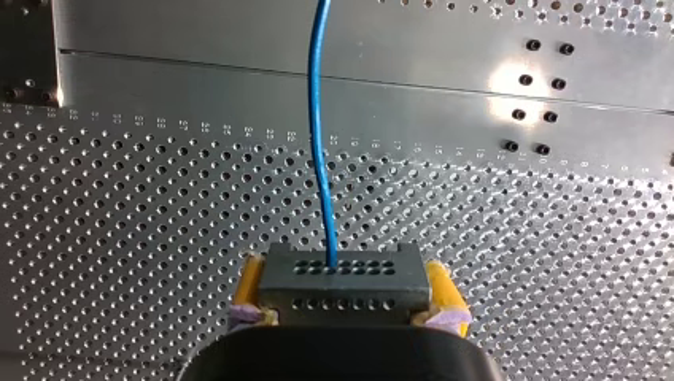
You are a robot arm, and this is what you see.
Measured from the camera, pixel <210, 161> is 45cm away.
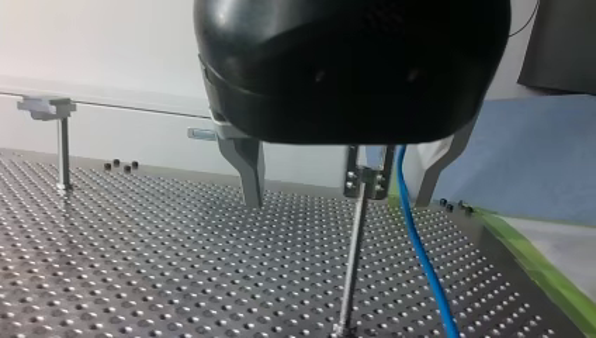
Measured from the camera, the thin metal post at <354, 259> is 30cm away.
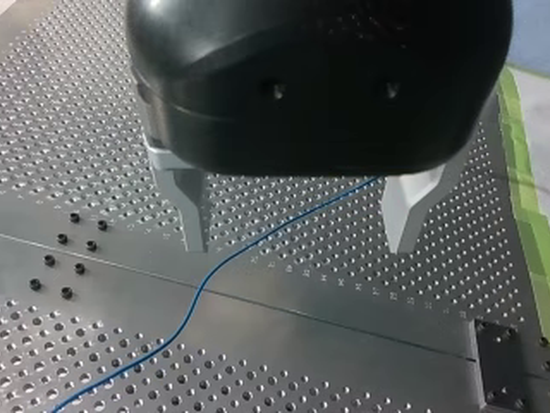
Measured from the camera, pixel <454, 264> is 63cm away.
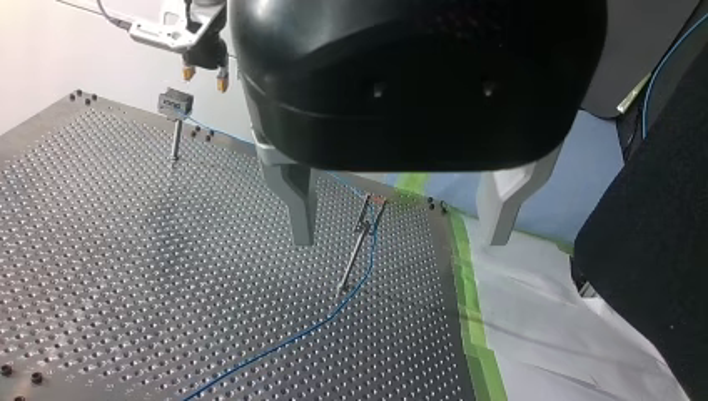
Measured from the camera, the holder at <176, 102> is 87cm away.
